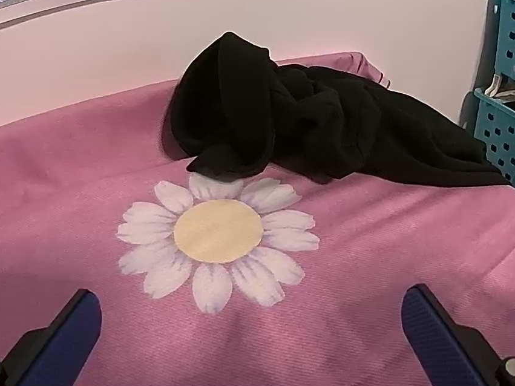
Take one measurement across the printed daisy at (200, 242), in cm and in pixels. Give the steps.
Physical span ≈ 14.9 cm
Endpoints: (120, 237), (312, 249)
Span in the image = √((312 - 120)² + (249 - 237)²) = 192 px
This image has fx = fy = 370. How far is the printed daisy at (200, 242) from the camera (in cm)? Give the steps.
Depth = focal length × physical span / span in the image = 370 × 14.9 / 192 = 28.7 cm
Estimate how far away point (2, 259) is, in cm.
24.9
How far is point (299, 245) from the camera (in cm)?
27.1
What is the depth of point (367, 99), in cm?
31.6
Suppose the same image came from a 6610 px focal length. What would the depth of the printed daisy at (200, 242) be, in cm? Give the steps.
Depth = focal length × physical span / span in the image = 6610 × 14.9 / 192 = 513.0 cm
